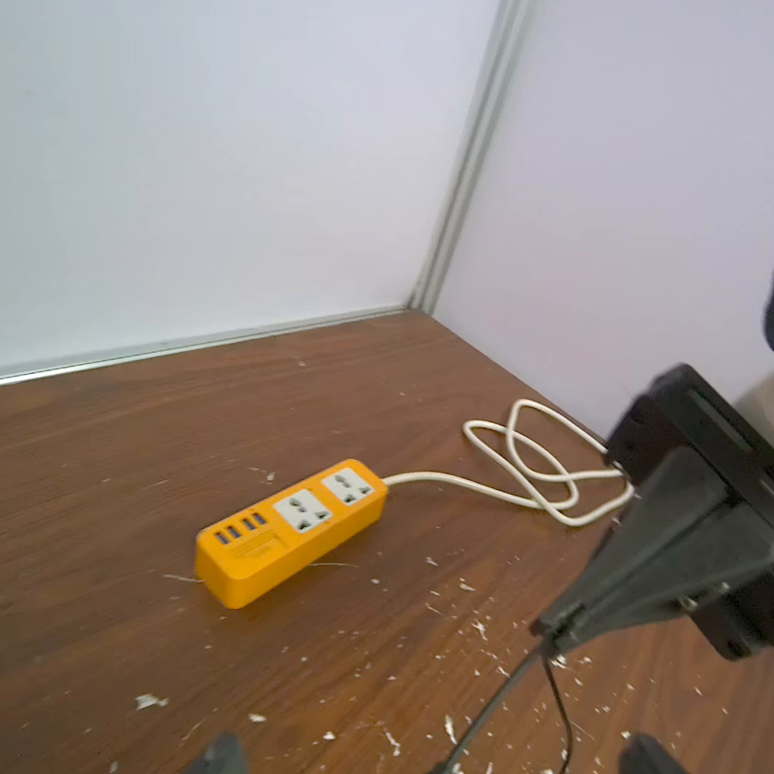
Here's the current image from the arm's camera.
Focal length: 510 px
Looking down the gripper's axis, how far ahead of the tips is the orange plastic power strip located at [254, 548] in centimeters? Format: JSON
Answer: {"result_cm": 22.4}
Measure the sideways offset of the orange plastic power strip located at [254, 548] from the jaws. I need it in centimeters. Format: JSON Use signs: + is right.
Answer: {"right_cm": -12.0}
